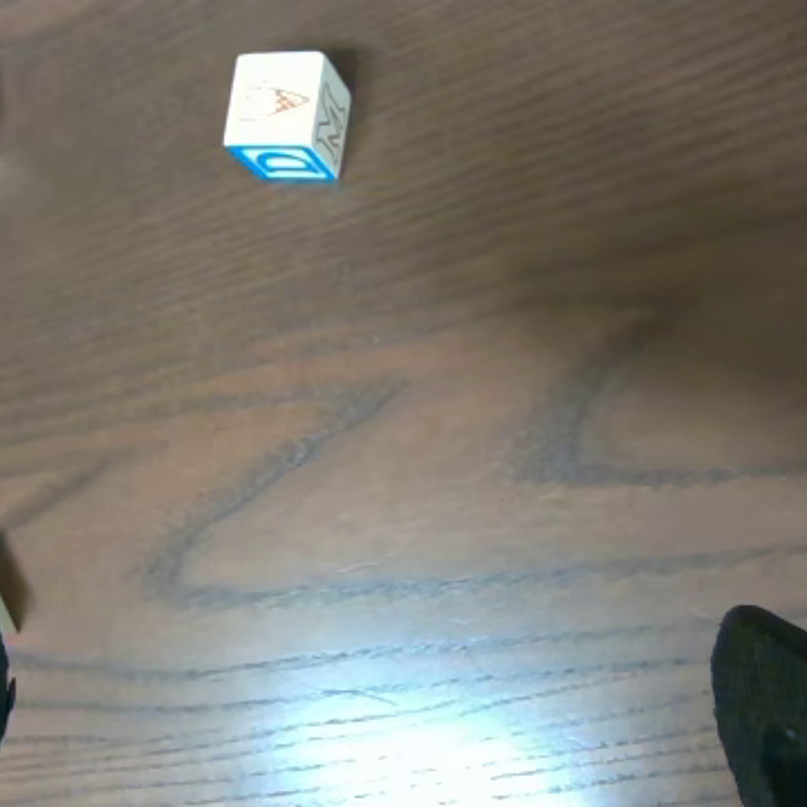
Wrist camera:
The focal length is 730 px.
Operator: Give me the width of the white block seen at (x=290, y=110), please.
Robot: 4.0 centimeters.
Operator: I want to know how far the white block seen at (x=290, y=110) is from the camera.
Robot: 22.2 centimeters.
